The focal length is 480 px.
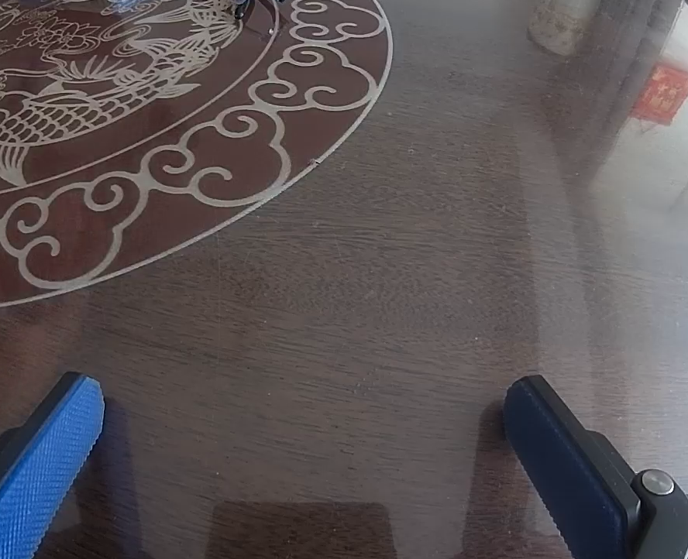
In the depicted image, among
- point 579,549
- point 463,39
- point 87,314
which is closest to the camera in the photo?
point 579,549

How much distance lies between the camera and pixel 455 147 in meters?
0.17

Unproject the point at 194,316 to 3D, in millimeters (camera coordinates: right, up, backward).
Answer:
(-40, -10, -125)

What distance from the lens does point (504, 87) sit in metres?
0.19

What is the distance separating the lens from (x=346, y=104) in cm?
17.5

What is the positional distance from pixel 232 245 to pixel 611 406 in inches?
4.77

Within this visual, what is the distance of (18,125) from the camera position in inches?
6.34

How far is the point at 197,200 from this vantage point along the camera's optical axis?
14.5cm

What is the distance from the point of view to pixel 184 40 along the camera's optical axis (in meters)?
0.20

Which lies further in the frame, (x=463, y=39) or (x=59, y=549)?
(x=463, y=39)

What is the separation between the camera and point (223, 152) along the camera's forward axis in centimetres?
15.7

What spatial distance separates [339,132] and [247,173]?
38mm

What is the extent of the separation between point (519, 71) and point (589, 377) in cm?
14.8

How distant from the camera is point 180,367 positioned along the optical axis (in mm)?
117

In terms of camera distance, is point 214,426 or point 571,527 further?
point 214,426

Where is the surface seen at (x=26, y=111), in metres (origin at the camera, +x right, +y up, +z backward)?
(-0.139, 0.072, -0.166)

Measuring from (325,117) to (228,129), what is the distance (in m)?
0.04

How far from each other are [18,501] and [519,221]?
156 mm

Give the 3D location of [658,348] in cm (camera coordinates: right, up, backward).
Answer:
(10.2, -2.4, -12.9)

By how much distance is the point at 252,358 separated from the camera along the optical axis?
120 mm

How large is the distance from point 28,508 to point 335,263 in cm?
10.1

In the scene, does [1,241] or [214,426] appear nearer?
[214,426]

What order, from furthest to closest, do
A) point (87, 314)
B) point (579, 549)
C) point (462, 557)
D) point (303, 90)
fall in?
1. point (303, 90)
2. point (87, 314)
3. point (462, 557)
4. point (579, 549)
